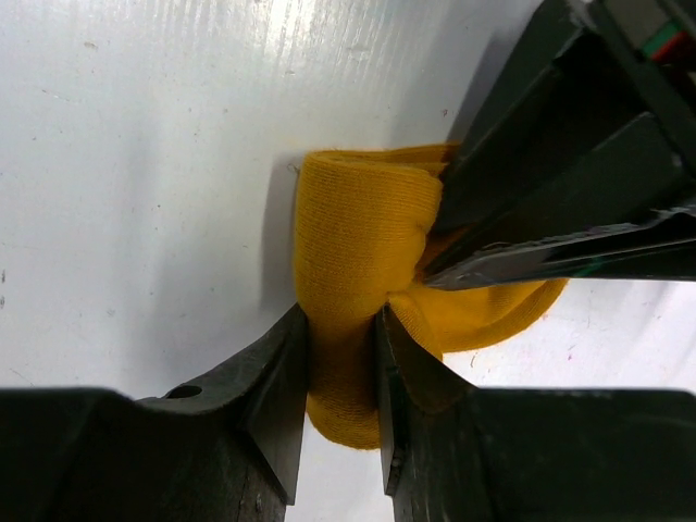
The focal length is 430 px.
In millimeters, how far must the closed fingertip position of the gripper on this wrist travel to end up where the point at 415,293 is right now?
28

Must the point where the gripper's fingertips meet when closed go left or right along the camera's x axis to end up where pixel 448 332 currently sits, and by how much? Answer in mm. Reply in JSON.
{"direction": "right", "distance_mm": 43}

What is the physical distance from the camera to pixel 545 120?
0.404ft

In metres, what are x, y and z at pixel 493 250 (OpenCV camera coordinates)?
(0.039, -0.002, 0.123)

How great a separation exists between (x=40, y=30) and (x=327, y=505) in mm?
214

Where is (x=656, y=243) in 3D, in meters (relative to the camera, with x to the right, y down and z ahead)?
(0.085, -0.004, 0.121)

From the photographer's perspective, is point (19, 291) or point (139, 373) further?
point (139, 373)

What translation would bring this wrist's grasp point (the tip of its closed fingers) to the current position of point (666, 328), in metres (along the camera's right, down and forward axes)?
(0.195, 0.024, 0.109)

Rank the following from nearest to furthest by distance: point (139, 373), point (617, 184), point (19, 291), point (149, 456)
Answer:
point (149, 456) < point (617, 184) < point (19, 291) < point (139, 373)

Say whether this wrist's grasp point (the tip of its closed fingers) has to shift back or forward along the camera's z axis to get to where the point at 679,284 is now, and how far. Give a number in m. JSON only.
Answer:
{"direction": "forward", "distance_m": 0.095}

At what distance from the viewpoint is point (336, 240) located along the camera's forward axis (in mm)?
119

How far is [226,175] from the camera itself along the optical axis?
0.431 feet

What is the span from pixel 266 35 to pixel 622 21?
90 millimetres

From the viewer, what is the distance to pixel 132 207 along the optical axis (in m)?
0.125

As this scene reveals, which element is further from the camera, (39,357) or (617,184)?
(39,357)

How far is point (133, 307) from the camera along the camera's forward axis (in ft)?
0.446

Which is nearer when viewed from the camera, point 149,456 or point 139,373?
point 149,456

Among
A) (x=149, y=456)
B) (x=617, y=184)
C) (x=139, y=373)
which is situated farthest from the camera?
(x=139, y=373)

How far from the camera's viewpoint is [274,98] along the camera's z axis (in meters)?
0.128

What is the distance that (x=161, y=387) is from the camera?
150mm

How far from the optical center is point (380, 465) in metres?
0.210

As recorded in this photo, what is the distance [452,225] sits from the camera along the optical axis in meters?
0.151

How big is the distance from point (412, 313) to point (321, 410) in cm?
4.4

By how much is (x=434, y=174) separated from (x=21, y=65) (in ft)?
0.391

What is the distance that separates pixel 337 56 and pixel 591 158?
7.8 cm

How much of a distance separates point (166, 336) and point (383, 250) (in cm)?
8.1

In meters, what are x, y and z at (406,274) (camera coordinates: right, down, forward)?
(0.016, 0.005, 0.134)
